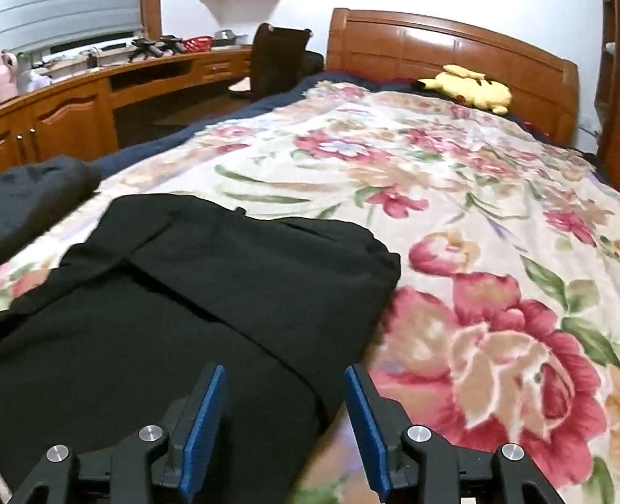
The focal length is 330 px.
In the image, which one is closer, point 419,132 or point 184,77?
point 419,132

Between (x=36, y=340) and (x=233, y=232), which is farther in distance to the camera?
(x=233, y=232)

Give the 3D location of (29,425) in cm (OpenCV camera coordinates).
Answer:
(-13.6, 8.0, 10.3)

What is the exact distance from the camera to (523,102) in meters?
1.242

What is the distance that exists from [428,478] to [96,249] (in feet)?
0.739

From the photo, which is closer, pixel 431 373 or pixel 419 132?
pixel 431 373

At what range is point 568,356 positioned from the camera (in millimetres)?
192

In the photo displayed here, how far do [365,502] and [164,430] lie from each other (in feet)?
0.348

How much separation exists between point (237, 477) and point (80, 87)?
4.304 feet

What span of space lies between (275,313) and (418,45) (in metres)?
1.717

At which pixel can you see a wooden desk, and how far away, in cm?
(48, 109), 80.8 cm

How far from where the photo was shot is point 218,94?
5.280 feet

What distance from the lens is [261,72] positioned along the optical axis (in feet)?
3.961

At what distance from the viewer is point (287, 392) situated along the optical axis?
0.497ft

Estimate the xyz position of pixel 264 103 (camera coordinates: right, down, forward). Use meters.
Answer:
(-0.151, -0.528, 1.101)

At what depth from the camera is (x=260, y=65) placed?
118.1cm

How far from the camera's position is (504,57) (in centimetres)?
122.1

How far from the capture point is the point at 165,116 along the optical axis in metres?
1.377

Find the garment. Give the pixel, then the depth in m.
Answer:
[180, 310], 0.177 m
